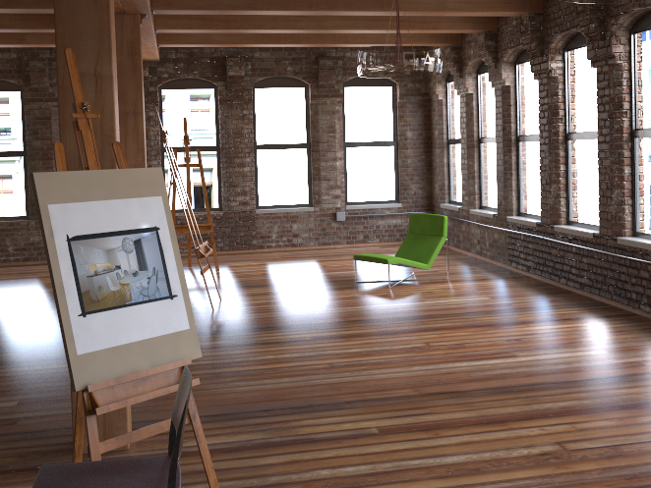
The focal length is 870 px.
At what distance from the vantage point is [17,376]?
265 inches

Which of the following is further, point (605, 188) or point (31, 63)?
point (31, 63)

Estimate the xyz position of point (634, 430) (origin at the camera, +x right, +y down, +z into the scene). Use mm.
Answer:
(1738, 1049, 4875)

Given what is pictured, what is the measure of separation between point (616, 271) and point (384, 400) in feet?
12.5

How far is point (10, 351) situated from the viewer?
7634mm

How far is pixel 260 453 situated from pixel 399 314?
3878 millimetres

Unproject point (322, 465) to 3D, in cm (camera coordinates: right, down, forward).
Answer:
(-1, 114, 458)

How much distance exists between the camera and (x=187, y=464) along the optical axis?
15.4 feet

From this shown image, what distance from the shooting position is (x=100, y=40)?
4.72 m

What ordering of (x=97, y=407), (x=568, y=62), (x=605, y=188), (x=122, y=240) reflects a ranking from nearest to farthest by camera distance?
(x=97, y=407) < (x=122, y=240) < (x=605, y=188) < (x=568, y=62)

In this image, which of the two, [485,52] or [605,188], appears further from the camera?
[485,52]

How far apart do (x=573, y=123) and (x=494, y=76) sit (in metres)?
2.03

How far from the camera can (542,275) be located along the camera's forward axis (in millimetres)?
10261

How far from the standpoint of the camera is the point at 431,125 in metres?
14.5

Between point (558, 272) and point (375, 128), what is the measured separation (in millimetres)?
5583

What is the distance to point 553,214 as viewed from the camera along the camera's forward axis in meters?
9.90

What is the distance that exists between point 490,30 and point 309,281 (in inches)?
158

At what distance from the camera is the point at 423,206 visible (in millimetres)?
14674

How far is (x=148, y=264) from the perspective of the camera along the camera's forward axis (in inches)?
164

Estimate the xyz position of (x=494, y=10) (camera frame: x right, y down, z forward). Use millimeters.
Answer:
(1896, -2632, 9567)

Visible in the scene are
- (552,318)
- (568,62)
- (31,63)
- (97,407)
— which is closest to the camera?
(97,407)

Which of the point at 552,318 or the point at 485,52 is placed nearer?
the point at 552,318

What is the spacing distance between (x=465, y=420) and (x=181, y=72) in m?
9.85
